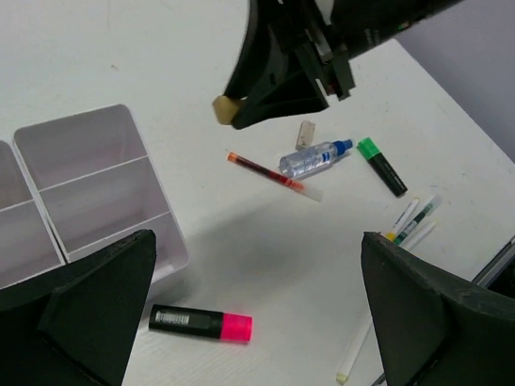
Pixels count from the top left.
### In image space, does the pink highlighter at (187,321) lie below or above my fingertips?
below

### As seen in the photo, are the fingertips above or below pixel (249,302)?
above

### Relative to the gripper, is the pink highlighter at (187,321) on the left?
yes

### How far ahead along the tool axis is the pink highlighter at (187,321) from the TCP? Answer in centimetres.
5.7

